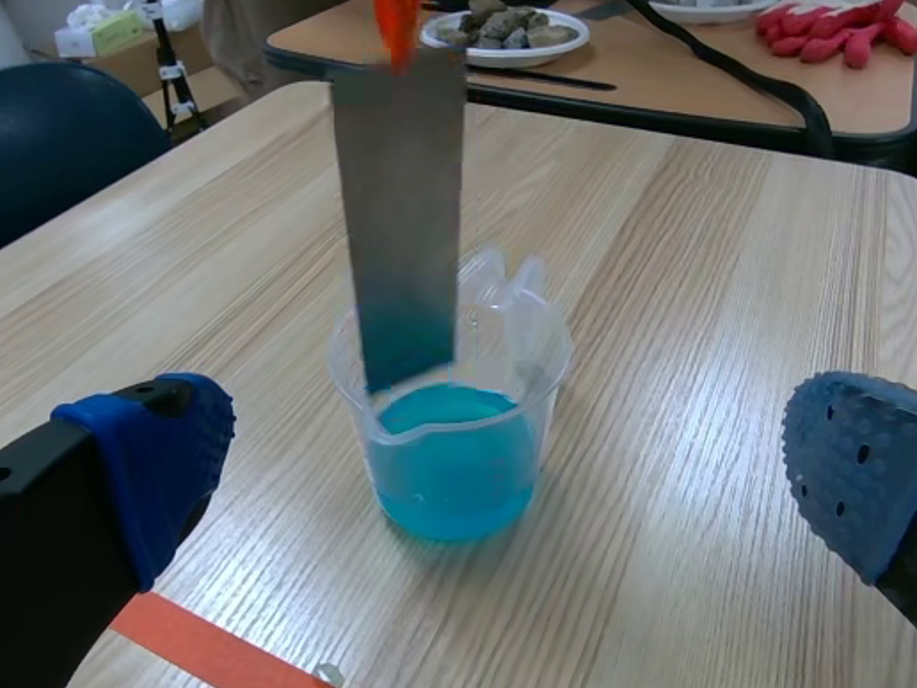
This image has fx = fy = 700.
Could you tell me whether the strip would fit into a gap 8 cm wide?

Yes.

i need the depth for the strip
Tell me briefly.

Somewhere near 22.5 cm.

